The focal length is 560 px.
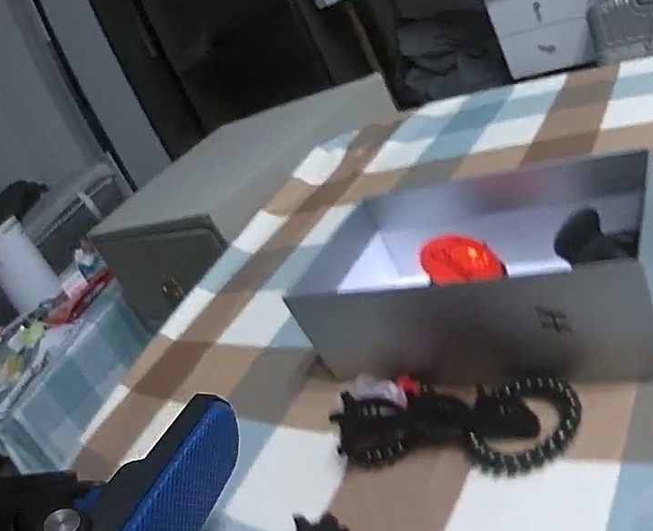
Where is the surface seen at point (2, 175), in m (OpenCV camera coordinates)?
(-2.030, -0.497, 3.015)

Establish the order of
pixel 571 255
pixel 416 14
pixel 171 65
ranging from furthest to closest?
pixel 171 65
pixel 416 14
pixel 571 255

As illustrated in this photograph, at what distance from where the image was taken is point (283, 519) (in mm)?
254

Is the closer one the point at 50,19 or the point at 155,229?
the point at 155,229

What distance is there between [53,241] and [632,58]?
1.791 m

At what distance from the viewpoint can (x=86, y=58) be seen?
2895mm

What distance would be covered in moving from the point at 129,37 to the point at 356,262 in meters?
2.799

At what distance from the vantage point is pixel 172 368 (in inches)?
17.38

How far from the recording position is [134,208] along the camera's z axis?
832 millimetres

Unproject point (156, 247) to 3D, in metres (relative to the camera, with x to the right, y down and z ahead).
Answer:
(-0.226, -0.021, 0.720)

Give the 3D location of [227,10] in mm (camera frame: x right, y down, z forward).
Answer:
(-459, -1033, 2164)

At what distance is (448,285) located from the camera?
229 millimetres

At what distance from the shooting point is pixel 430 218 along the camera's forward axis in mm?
334

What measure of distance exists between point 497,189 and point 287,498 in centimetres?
19.8

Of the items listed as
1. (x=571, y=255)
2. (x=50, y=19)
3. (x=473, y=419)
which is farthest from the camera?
(x=50, y=19)

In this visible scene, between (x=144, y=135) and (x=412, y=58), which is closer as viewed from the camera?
(x=412, y=58)

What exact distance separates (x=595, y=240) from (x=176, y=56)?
262.9cm

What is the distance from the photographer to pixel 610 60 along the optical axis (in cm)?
128.9

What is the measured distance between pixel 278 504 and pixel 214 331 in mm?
215

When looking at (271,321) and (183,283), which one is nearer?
(271,321)

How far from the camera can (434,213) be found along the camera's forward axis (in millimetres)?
331

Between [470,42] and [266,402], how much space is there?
1.892 m

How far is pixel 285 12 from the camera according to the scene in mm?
2005
